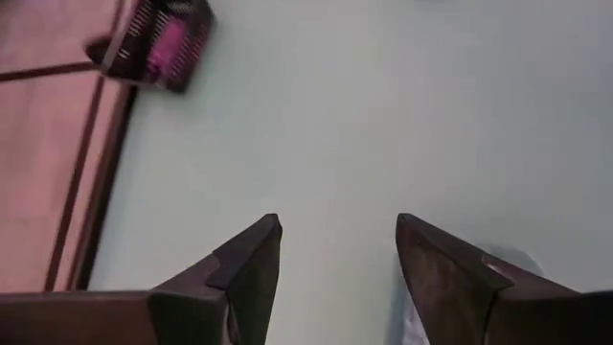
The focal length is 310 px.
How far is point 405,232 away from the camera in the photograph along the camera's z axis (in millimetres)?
96

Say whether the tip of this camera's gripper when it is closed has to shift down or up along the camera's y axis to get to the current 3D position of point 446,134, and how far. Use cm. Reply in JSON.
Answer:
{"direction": "up", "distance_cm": 5.9}

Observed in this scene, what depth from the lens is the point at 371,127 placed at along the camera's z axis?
33.7 cm

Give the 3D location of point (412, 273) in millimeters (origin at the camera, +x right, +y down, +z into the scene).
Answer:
(31, 29, 93)

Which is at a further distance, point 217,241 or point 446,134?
point 217,241

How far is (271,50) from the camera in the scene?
1.359 feet

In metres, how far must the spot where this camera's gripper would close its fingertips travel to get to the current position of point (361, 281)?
0.21

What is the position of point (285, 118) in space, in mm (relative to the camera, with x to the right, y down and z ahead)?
(-28, -69, 377)

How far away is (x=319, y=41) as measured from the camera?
1.282 ft

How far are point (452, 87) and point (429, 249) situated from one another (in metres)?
0.29

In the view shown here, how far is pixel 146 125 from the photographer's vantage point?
17.90 inches

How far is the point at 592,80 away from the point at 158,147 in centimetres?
49.6

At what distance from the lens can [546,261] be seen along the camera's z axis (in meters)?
0.26

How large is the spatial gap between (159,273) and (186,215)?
0.249 ft

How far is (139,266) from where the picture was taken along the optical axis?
0.39 m

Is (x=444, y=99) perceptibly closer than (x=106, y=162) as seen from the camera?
Yes

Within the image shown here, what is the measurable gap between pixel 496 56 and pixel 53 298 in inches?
14.89

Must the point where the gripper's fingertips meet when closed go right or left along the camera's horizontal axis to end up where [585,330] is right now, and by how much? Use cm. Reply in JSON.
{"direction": "right", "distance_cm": 2.6}

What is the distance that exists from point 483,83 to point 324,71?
0.571 ft

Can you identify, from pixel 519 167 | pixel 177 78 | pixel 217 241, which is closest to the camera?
pixel 519 167

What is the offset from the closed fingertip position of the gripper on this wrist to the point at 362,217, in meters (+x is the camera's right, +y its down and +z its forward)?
(0.044, 0.023, 0.205)

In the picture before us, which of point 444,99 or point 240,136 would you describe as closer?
point 444,99

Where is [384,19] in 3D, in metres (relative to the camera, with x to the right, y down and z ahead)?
(0.089, -0.184, 0.366)

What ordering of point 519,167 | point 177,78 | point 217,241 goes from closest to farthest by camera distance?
point 519,167
point 217,241
point 177,78

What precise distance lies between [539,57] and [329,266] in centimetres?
29.0

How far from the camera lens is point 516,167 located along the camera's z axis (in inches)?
11.07

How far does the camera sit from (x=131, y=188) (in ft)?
1.40
